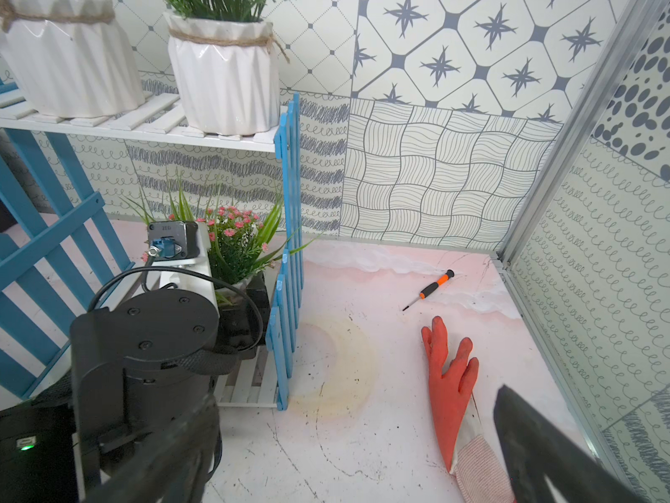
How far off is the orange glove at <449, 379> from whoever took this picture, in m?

The camera sees the orange glove at <449, 379> at a depth of 0.370m.

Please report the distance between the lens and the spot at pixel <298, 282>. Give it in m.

Seen from the camera, the spot at pixel <298, 282> lies at a depth of 0.441m.

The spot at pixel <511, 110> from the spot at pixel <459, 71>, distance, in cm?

A string stretched from the spot at pixel <511, 110> to the spot at pixel <459, 71> would measure 11.7cm.

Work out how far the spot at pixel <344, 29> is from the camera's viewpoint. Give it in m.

The range from the camera to the spot at pixel <344, 29> is 0.420m.

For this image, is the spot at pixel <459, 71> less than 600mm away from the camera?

yes

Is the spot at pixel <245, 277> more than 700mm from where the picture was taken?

no

